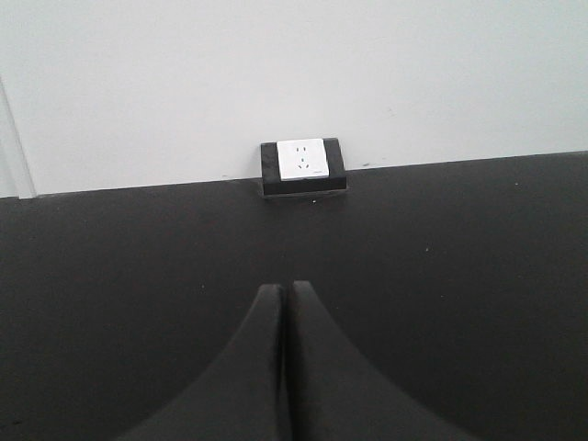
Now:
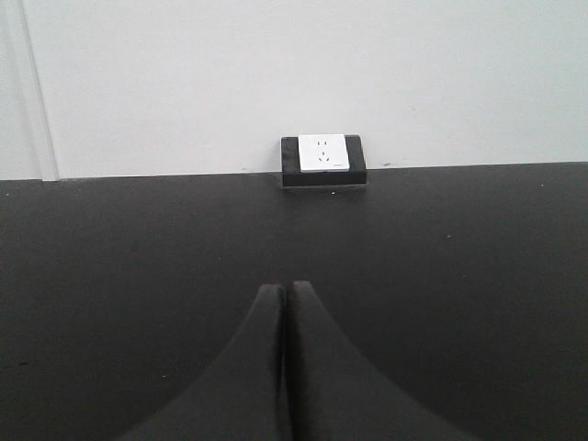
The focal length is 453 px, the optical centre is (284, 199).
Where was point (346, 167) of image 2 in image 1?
[326, 173]
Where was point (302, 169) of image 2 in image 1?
[283, 177]
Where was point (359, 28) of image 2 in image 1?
[333, 31]
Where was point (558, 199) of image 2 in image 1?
[531, 199]
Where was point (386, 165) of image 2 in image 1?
[365, 166]
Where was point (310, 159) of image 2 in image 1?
[289, 166]
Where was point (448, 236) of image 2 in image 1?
[427, 246]
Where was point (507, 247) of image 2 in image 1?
[483, 257]
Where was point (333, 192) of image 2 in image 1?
[313, 200]
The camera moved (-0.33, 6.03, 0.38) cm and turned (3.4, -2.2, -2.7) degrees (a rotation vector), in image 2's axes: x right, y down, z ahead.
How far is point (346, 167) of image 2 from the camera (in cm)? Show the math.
Same point in image 1: (326, 173)
Lens distortion: small
With the camera's turn undone = (326, 173) rotated by (-3.4, 2.2, 2.7) degrees = (344, 202)
Shift in y = 202 − 167 = 35 px
Pixels from centre = 202 − 199 = 3 px
Depth = (focal length × move down − pixels from centre × move ahead) ÷ shift = (453 × 6.03 − 3 × 0.38) ÷ 35 = (2731.59 − 1.14) ÷ 35 = 2730.45 ÷ 35 = 78.0 cm
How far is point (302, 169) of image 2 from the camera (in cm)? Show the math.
Same point in image 1: (283, 177)
Lens distortion: small
With the camera's turn undone = (283, 177) rotated by (-3.4, 2.2, 2.7) degrees = (301, 204)
Shift in y = 204 − 169 = 35 px
Pixels from centre = 204 − 199 = 5 px
Depth = (focal length × move down − pixels from centre × move ahead) ÷ shift = (453 × 6.03 − 5 × 0.38) ÷ 35 = (2731.59 − 1.9) ÷ 35 = 2729.69 ÷ 35 = 78.0 cm
